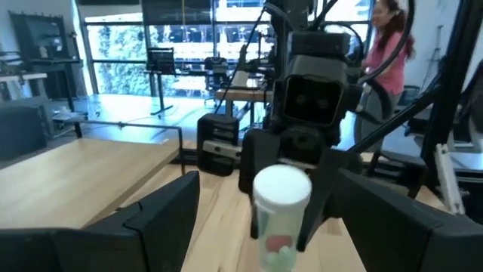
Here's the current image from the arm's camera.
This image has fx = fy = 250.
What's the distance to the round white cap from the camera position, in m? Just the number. 0.112
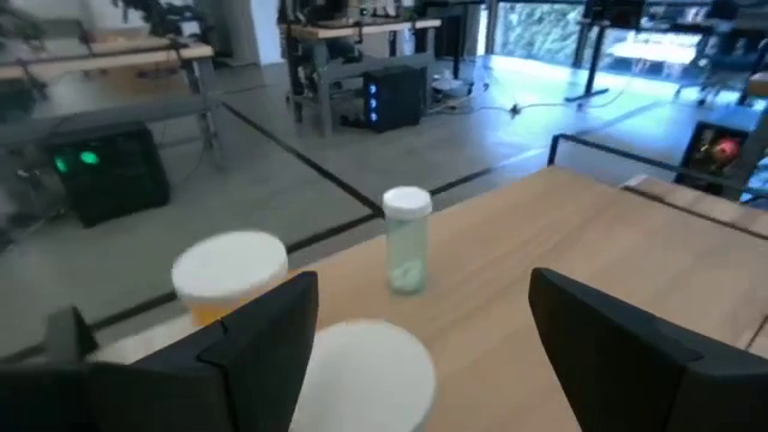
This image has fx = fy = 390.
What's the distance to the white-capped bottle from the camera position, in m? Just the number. 0.215
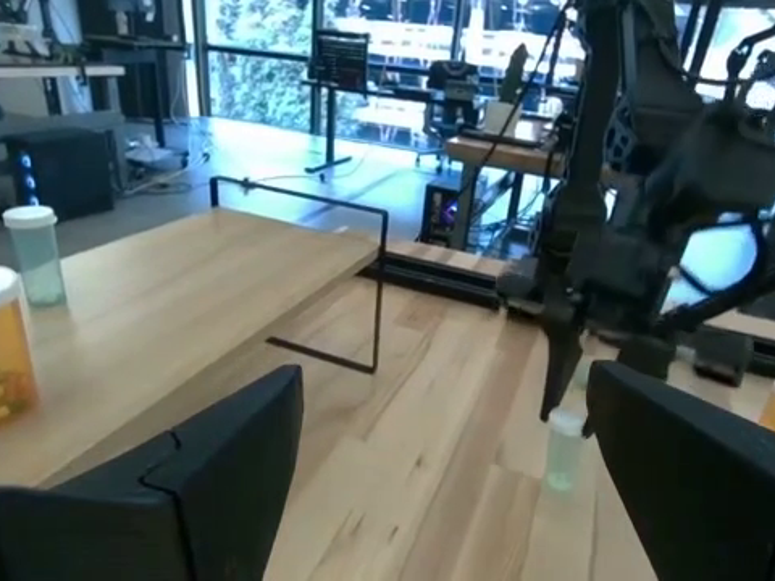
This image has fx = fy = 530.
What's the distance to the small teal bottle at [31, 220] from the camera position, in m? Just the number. 0.320
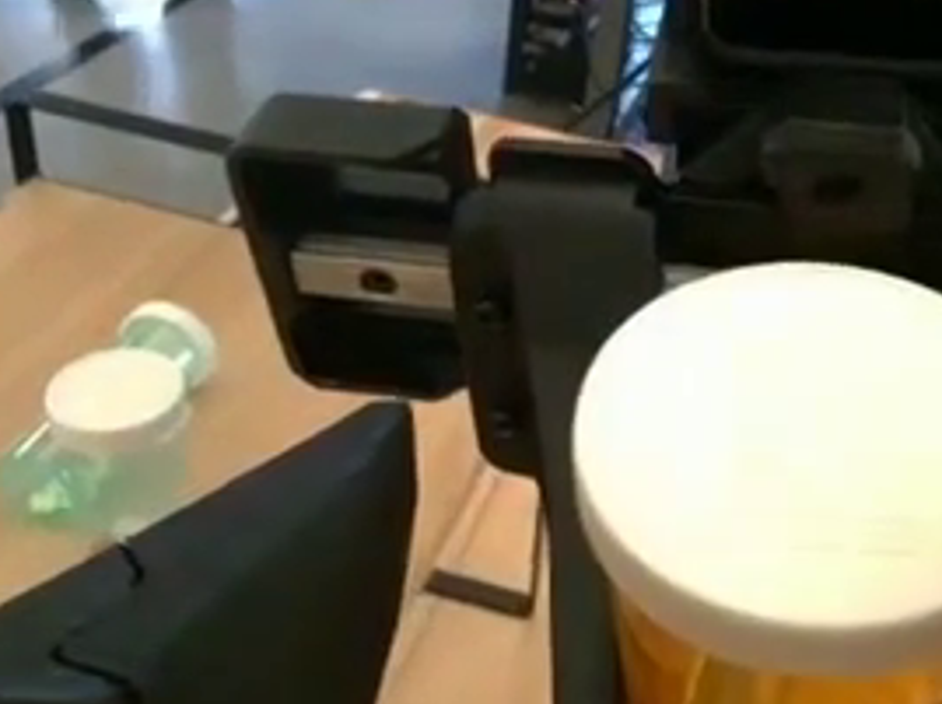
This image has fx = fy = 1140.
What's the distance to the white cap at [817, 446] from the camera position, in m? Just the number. 0.098
